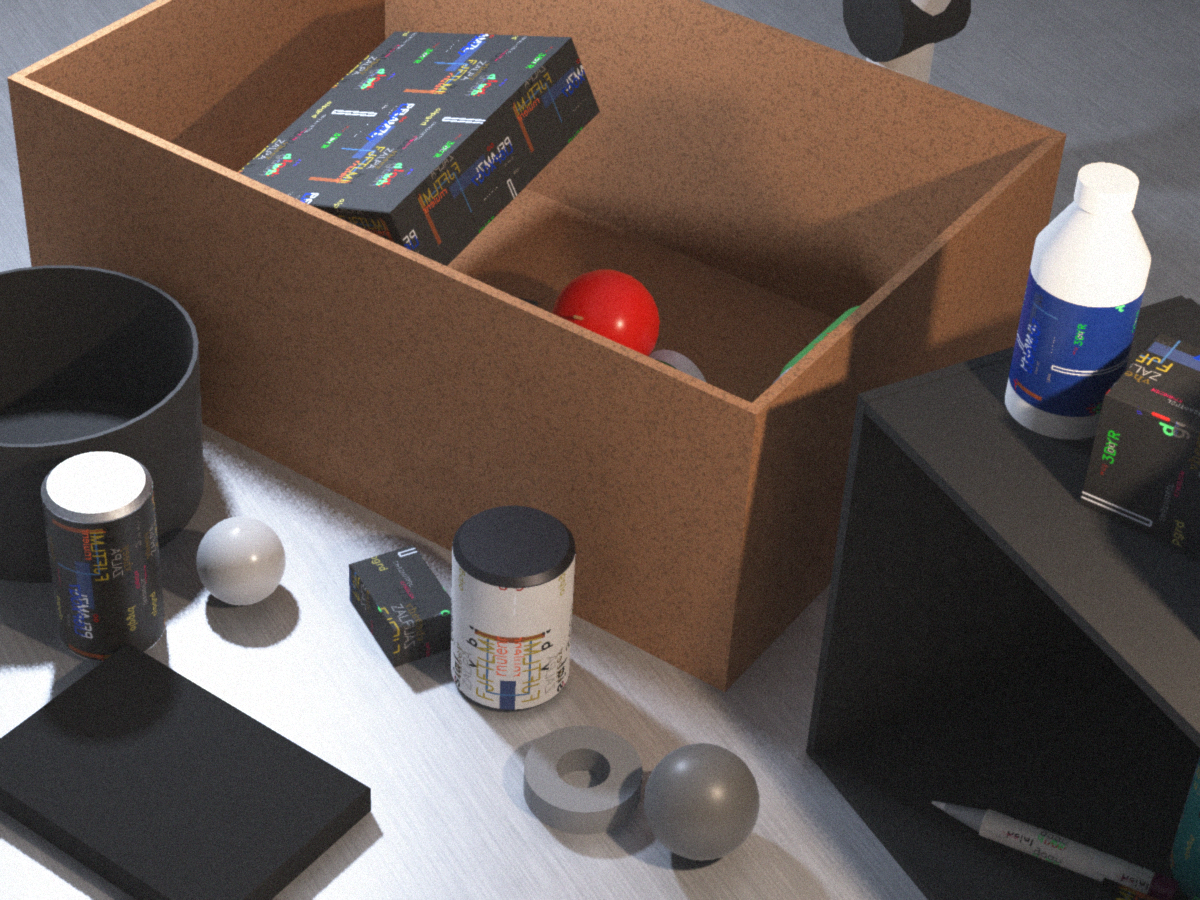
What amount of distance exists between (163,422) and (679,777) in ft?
1.366

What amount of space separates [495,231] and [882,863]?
0.694m

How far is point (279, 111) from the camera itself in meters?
1.821

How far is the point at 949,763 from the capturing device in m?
1.398

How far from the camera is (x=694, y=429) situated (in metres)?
1.345

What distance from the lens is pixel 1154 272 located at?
6.048 feet

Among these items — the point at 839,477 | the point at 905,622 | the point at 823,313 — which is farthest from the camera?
the point at 823,313

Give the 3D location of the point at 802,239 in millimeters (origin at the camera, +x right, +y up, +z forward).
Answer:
(153, 159, 1747)

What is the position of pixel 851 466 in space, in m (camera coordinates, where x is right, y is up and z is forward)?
(0.138, -0.009, 1.266)

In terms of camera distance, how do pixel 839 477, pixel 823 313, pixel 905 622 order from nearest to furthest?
pixel 905 622, pixel 839 477, pixel 823 313

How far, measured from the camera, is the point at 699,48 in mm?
1713

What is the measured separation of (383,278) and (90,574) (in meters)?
0.255

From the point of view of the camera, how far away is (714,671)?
56.79 inches

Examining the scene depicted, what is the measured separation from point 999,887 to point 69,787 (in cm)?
53.8

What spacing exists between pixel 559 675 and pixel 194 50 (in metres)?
0.586

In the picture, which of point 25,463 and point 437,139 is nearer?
point 25,463

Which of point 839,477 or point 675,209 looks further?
point 675,209

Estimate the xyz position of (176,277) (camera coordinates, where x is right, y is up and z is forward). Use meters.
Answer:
(-0.287, 0.117, 1.566)

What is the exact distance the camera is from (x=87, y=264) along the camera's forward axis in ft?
5.312

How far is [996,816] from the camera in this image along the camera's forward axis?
1.343 meters

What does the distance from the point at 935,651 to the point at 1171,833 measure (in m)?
0.174

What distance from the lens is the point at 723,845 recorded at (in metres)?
1.305
